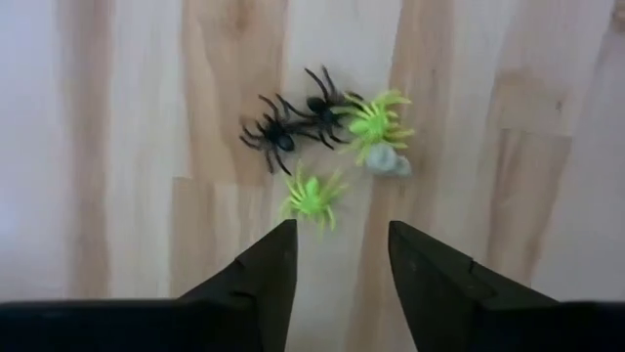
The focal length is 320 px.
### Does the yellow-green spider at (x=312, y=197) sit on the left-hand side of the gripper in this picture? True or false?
True

